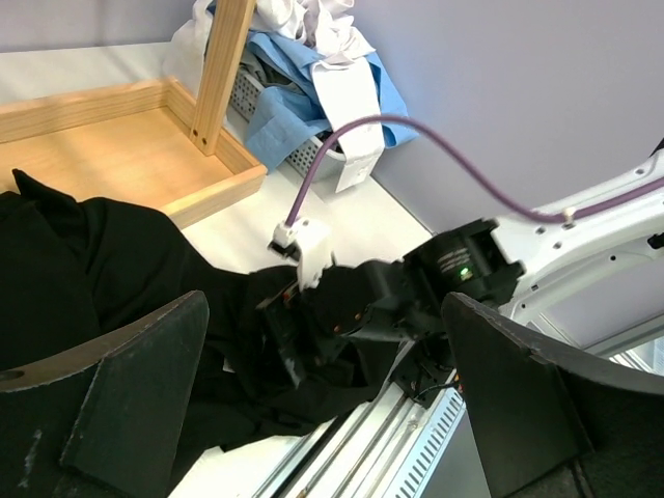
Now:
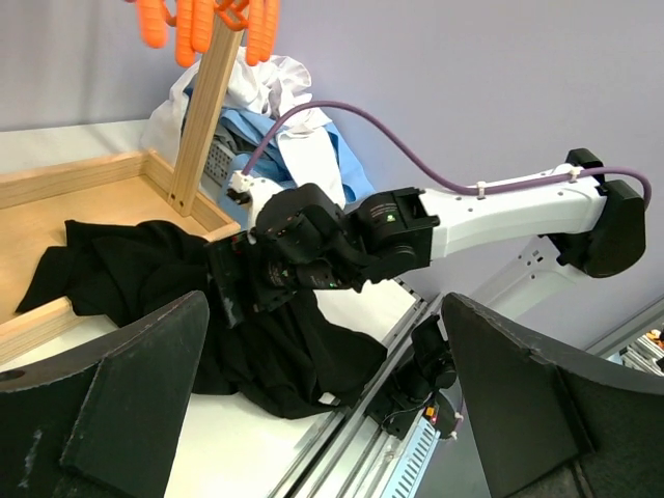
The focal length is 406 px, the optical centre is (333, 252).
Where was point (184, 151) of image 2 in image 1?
[206, 82]
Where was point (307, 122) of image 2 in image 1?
[347, 51]
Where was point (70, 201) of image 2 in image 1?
[81, 136]
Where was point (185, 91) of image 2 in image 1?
[208, 9]
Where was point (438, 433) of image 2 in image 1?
[465, 403]
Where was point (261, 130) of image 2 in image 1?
[294, 59]
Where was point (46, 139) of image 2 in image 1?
[58, 62]
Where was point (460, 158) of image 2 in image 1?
[520, 100]
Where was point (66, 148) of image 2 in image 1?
[81, 74]
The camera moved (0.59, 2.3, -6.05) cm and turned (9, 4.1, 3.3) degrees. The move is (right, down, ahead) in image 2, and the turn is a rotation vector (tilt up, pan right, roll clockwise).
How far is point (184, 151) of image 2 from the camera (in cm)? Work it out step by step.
In image 1: (206, 82)
Lens distortion: small
Without the rotation = (206, 82) rotated by (-9, -4.1, -3.3) degrees = (173, 158)
Shift in x = 173 - 184 = -11 px
Pixels from centre = 173 - 333 = -160 px
Depth = (focal length · move right - pixels from centre · move ahead) / shift = (406 · 0.59 - (-160) · (-6.05)) / (-11) = (239.54 - 968) / (-11) = -728.46 / (-11) = 66.2 cm
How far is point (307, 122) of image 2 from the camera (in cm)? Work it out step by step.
In image 1: (347, 51)
Lens distortion: small
Without the rotation = (347, 51) rotated by (-9, -4.1, -3.3) degrees = (309, 125)
Shift in y = 125 - 122 = 3 px, too small to triangulate
Depth by eye ≈ 80.7 cm
